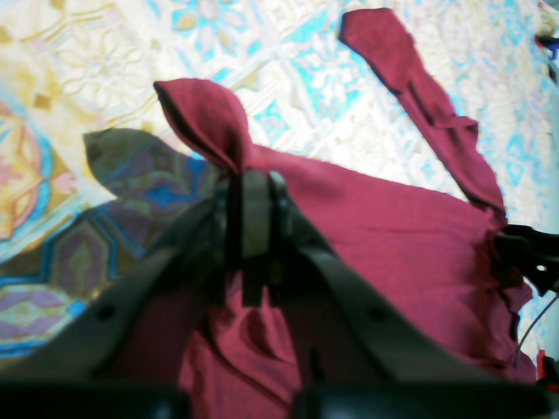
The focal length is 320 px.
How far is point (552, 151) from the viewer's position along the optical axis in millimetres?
763

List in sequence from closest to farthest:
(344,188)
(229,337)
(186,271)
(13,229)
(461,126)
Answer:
(186,271) → (13,229) → (229,337) → (344,188) → (461,126)

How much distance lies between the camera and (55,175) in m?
0.149

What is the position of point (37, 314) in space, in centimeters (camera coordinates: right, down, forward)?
(-11.8, 5.1, 14.2)

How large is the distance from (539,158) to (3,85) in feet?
2.816

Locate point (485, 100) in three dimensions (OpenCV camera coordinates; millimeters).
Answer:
(312, -165, 513)

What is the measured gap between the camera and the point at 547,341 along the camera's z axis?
27.42 inches

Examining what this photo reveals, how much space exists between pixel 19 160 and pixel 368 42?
1.009ft

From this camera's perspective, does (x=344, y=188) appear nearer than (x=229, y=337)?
No

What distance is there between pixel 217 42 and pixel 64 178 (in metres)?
0.135

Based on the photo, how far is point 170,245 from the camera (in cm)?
8.3

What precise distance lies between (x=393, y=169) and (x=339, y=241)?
0.119m

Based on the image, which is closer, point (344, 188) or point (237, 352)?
point (237, 352)

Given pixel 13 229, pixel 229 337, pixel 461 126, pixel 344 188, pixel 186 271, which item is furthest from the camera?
pixel 461 126

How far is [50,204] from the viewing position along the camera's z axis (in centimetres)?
14.7

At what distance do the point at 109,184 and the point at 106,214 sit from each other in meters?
0.016

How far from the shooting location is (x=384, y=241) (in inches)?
12.53

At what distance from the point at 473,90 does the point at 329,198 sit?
0.359 meters

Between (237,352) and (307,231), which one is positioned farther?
(237,352)

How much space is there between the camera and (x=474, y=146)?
0.458 m

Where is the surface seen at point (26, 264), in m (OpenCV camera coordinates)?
(-0.122, 0.027, 0.140)

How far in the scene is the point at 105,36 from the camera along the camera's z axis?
167 millimetres

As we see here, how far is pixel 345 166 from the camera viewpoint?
11.57 inches
